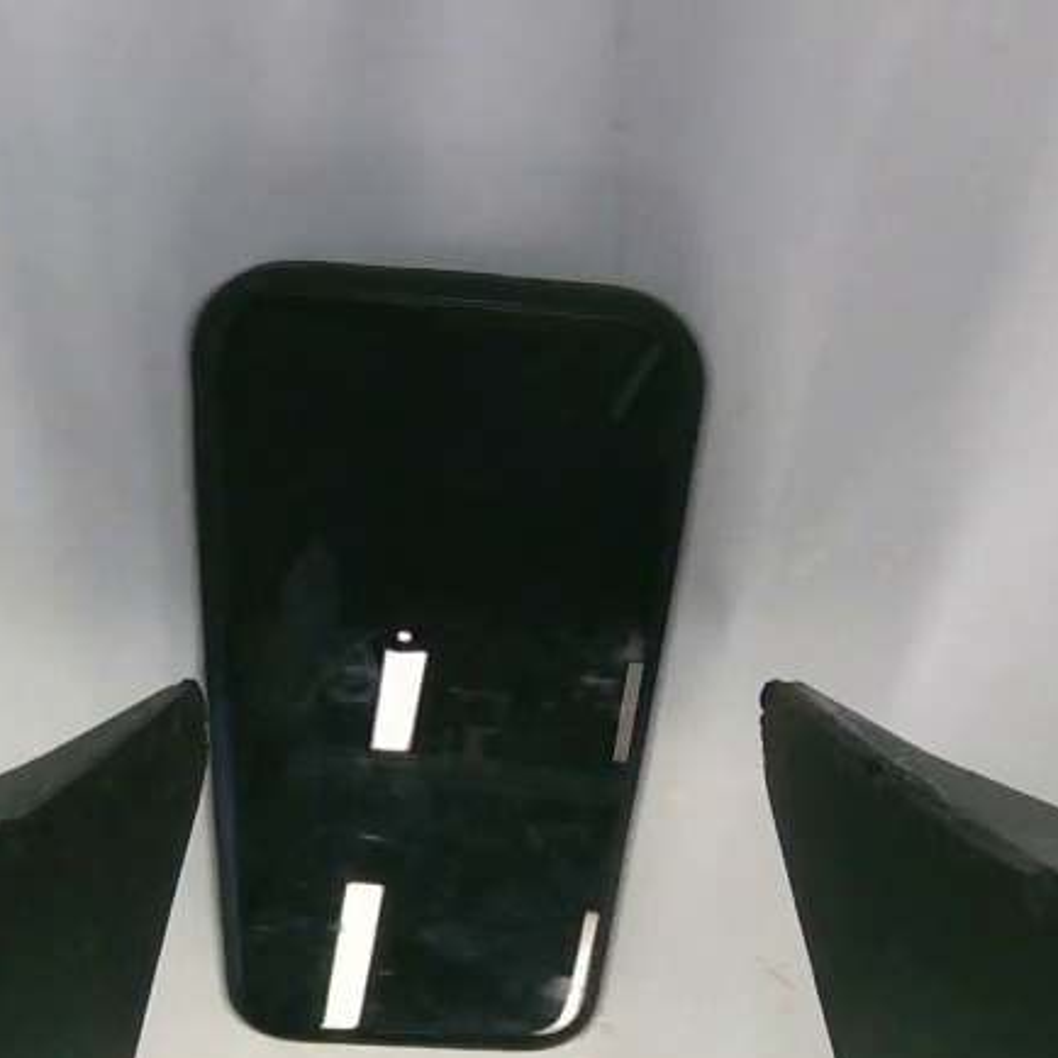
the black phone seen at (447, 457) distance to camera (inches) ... 5.7
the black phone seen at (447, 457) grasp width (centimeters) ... 7.7
